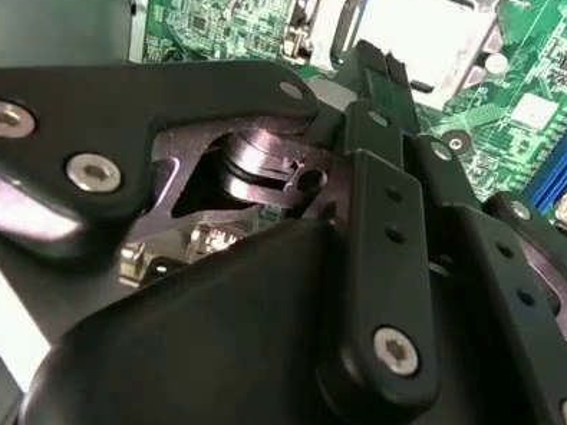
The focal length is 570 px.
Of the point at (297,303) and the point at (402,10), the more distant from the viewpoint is the point at (402,10).
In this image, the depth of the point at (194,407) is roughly 61 mm.
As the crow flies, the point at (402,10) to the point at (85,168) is 138 mm.
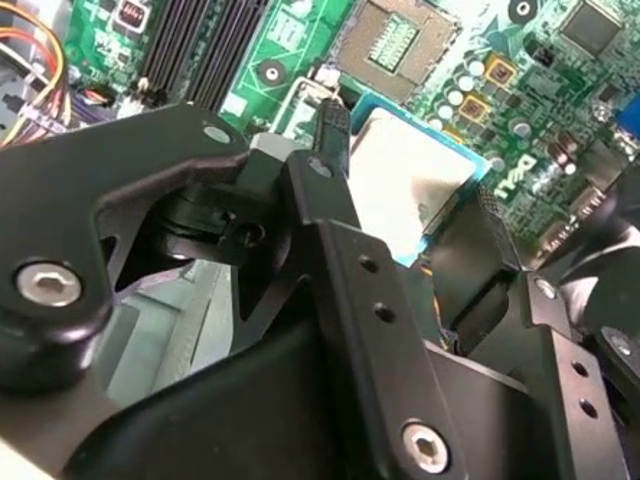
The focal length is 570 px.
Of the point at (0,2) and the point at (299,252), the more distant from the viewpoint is the point at (0,2).
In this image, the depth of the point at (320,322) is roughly 83 mm.
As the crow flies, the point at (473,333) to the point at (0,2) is 216 mm.
